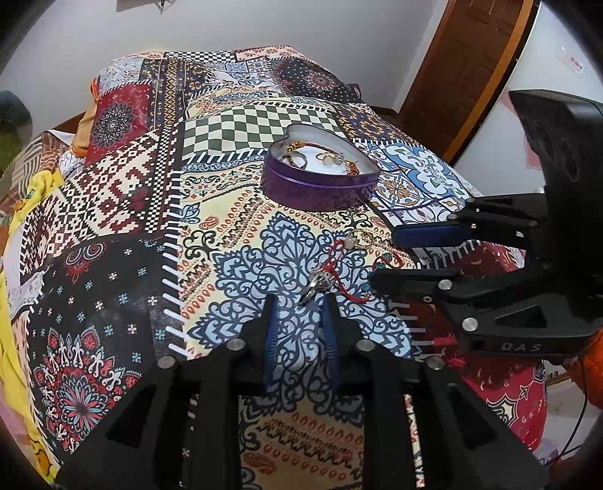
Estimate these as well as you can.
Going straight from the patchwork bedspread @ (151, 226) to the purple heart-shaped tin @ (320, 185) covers 5.3 inches.
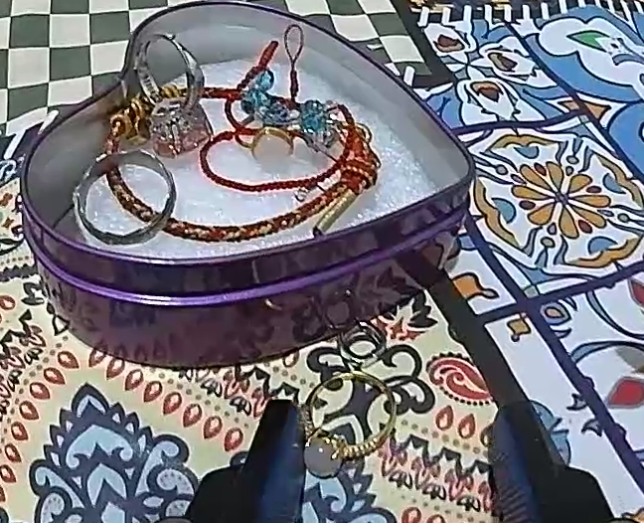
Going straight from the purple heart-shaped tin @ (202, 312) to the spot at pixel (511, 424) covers 2.5 inches.
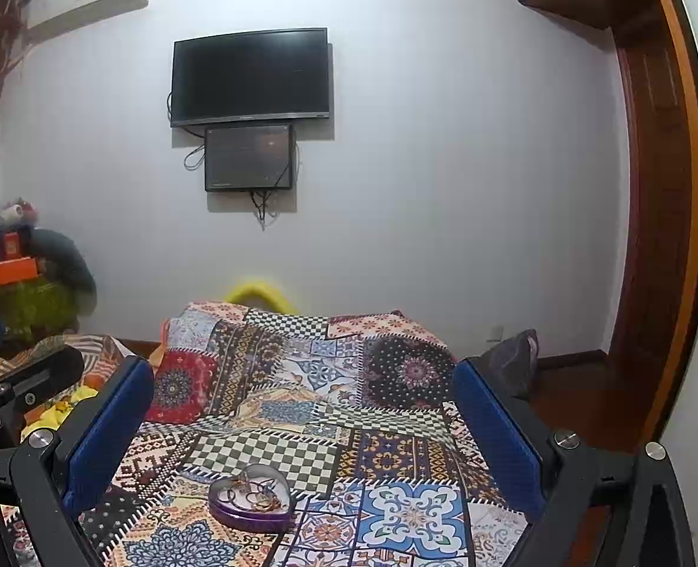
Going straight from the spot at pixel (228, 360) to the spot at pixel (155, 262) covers 42.6 inches.
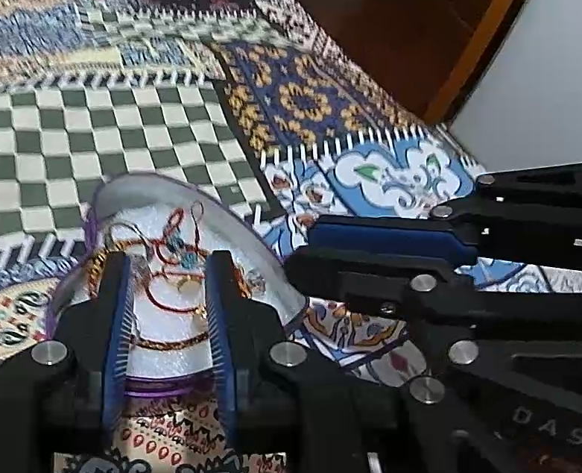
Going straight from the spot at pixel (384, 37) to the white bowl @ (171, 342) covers 80.2 inches.
